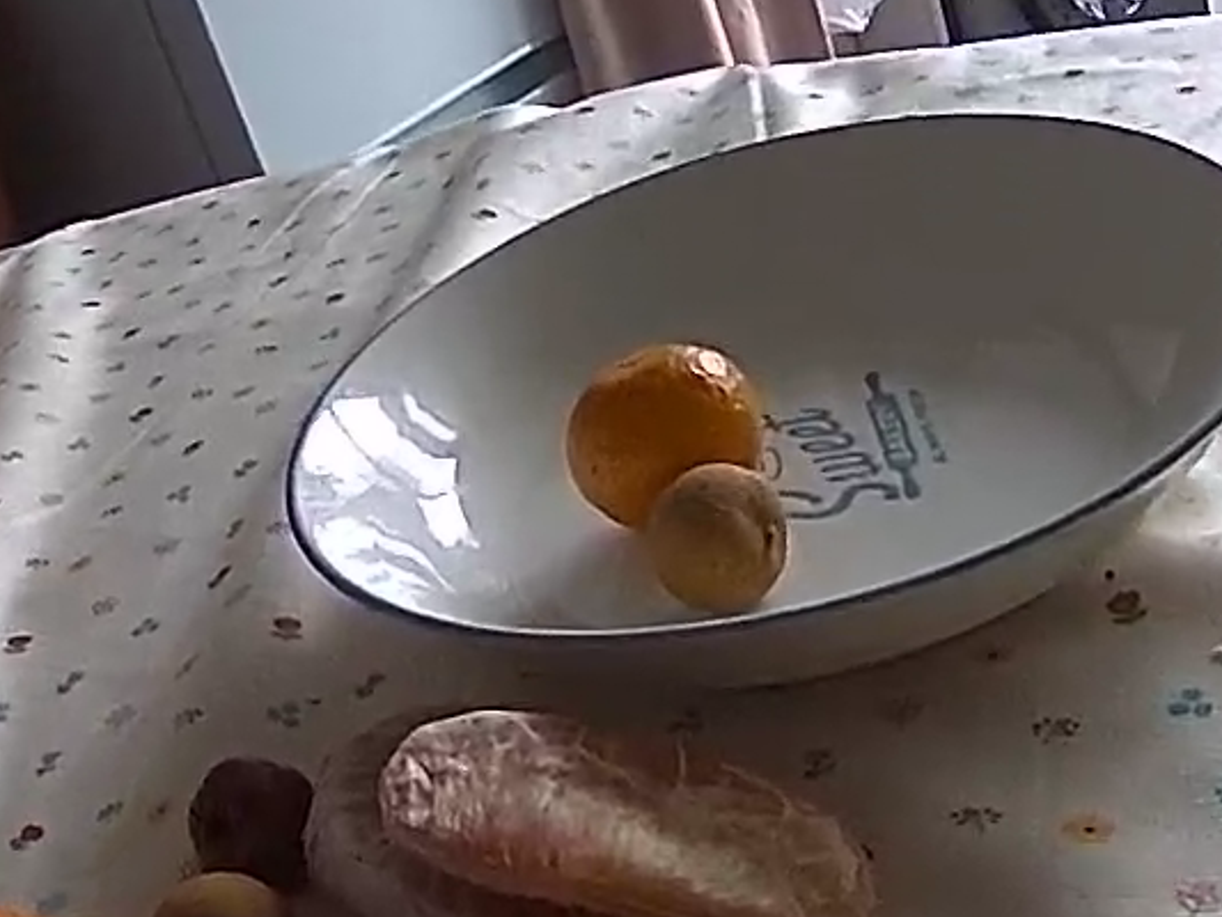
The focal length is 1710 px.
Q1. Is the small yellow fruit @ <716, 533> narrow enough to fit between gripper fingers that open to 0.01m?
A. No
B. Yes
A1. A

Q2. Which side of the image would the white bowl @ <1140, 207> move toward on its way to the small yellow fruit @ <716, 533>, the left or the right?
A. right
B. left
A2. B

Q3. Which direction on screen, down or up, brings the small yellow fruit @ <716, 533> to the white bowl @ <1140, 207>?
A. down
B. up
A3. B

